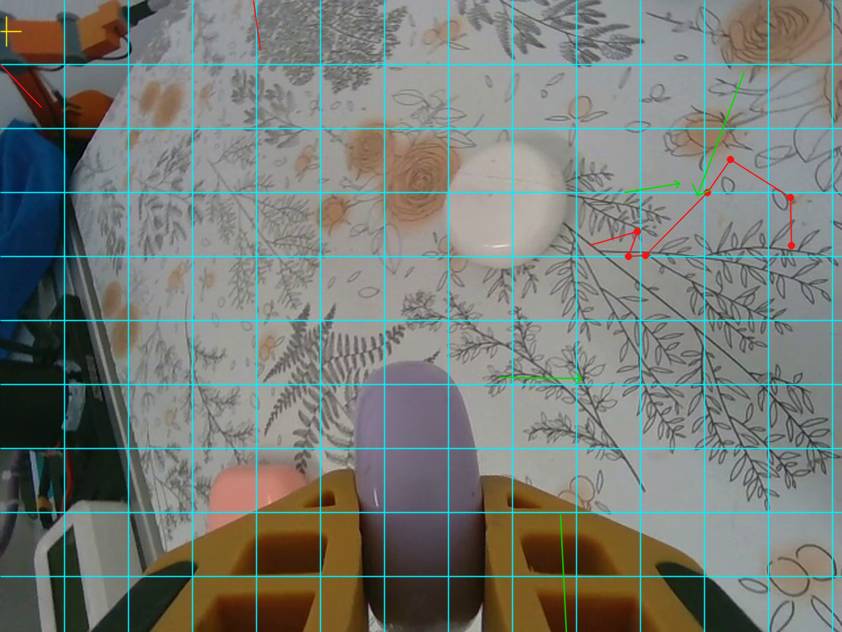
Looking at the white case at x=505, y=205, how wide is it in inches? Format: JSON {"answer_in": 1.9}
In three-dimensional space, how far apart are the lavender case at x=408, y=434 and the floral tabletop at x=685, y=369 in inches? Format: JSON {"answer_in": 4.7}
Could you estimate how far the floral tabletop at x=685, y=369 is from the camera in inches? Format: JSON {"answer_in": 6.5}
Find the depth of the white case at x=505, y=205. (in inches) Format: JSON {"answer_in": 7.5}
